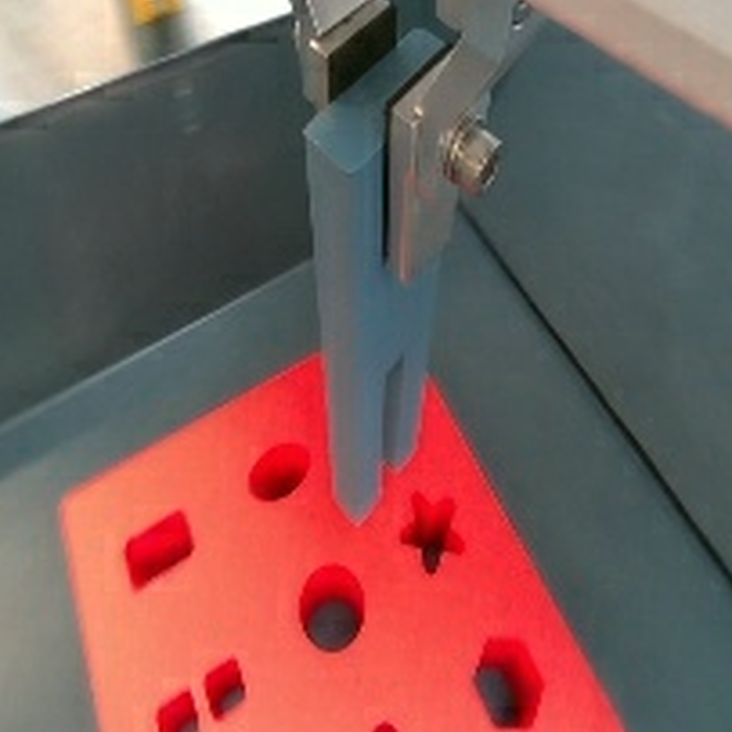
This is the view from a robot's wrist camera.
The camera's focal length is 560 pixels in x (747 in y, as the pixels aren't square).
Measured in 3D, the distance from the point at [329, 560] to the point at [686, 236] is 29 cm.
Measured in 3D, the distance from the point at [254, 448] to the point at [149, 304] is 14 cm.
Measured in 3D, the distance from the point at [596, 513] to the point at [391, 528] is 16 cm.
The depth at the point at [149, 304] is 42 cm.
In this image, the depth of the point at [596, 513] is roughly 39 cm.
